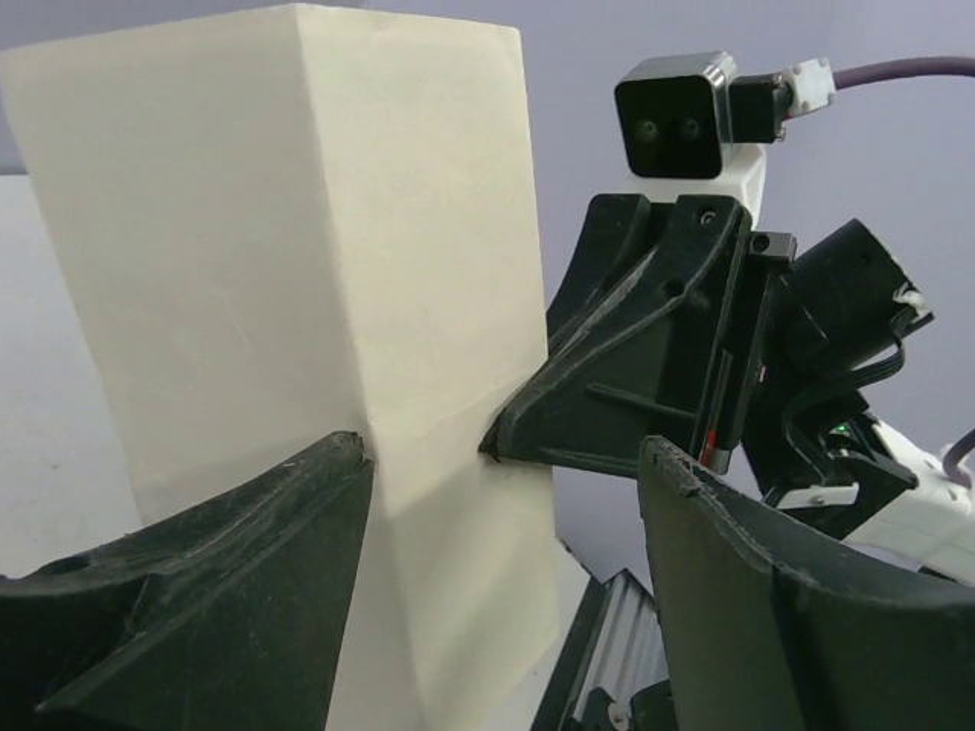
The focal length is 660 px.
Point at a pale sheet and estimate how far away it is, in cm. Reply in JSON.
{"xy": [276, 153], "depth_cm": 12.6}
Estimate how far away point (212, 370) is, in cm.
14.9
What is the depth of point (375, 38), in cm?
13.0
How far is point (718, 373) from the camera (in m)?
0.227
